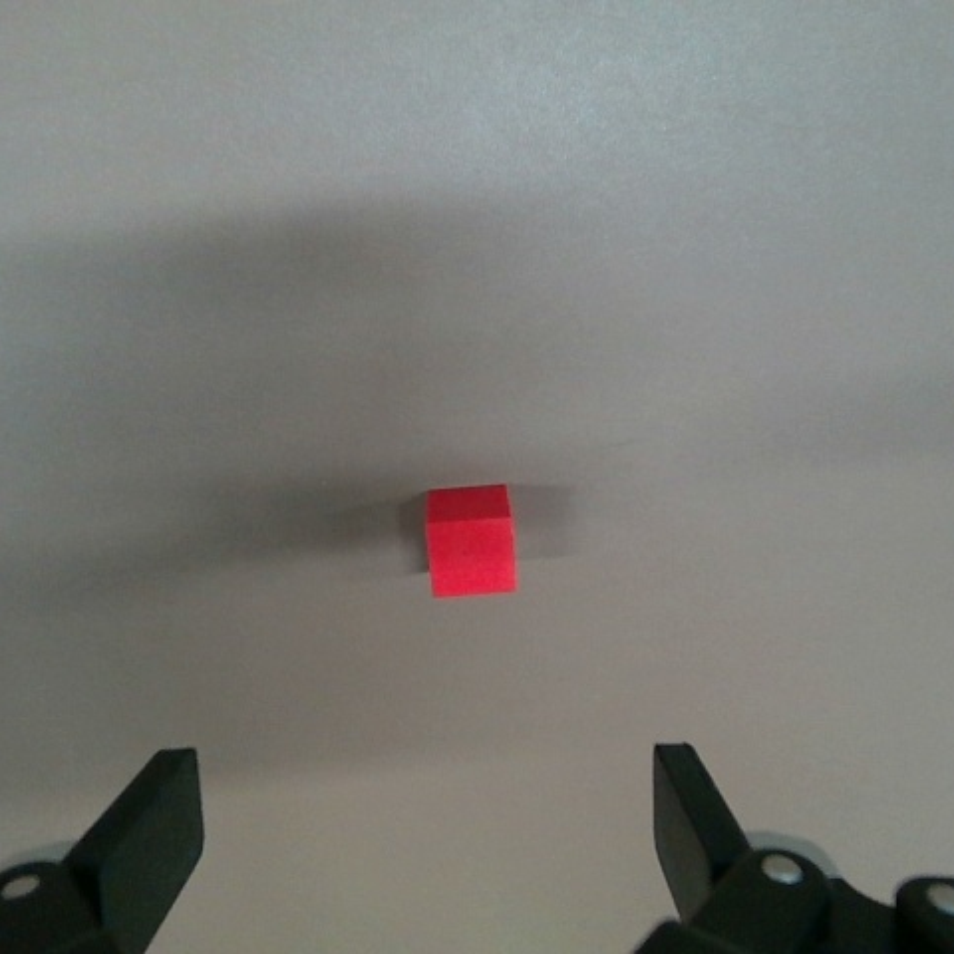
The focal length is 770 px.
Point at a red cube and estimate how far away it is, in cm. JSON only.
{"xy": [468, 517], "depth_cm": 31.2}
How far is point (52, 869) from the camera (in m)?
0.11
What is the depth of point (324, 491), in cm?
33.8
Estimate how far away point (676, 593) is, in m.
0.36
